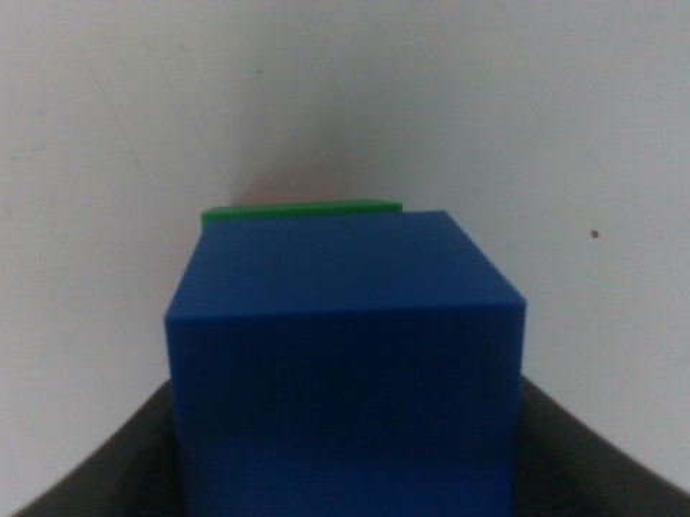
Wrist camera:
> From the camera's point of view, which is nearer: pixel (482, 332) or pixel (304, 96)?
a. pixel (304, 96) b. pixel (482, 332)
b
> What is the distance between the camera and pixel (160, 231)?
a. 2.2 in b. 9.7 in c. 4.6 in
b
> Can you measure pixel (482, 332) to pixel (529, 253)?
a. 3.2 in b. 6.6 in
b
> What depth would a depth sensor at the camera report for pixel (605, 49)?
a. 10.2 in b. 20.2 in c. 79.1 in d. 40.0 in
a
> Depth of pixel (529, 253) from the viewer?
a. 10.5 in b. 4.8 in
a
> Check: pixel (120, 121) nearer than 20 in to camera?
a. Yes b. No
a
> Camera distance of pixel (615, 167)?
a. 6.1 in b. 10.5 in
b
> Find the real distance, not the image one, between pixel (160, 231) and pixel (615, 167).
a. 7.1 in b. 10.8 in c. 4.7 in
a
